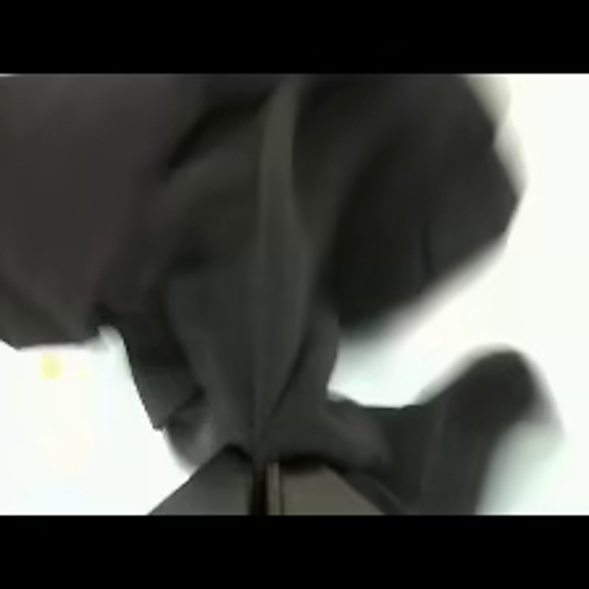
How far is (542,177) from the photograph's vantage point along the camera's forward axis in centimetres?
31.3

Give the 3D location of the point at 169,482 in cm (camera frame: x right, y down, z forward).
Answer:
(-6.9, 12.5, 48.4)

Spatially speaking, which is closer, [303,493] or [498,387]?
[303,493]

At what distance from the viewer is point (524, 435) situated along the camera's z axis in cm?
33.3

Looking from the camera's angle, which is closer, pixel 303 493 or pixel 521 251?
pixel 303 493

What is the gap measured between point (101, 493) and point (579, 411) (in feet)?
1.265

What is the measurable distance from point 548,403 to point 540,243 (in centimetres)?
8.6

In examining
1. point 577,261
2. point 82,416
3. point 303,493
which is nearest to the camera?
point 303,493

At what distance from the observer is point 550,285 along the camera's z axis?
12.40 inches

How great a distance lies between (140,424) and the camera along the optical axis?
49.8 centimetres

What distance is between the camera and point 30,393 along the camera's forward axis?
0.575 metres

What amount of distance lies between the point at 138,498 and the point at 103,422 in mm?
72

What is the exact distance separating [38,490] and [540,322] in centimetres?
46.8

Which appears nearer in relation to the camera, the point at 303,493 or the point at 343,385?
the point at 303,493

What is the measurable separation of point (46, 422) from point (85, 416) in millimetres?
57

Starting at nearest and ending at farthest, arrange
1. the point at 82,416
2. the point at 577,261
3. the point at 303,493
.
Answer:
the point at 303,493 < the point at 577,261 < the point at 82,416

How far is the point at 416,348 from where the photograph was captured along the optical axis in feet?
1.187

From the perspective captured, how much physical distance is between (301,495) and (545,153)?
253mm

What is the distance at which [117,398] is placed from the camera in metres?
0.511

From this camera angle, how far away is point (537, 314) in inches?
12.63

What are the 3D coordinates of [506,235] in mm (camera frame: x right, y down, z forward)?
(135, -50, 326)

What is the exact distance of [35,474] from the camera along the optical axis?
57.9 centimetres

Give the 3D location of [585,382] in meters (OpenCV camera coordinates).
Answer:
(0.171, 0.029, 0.315)
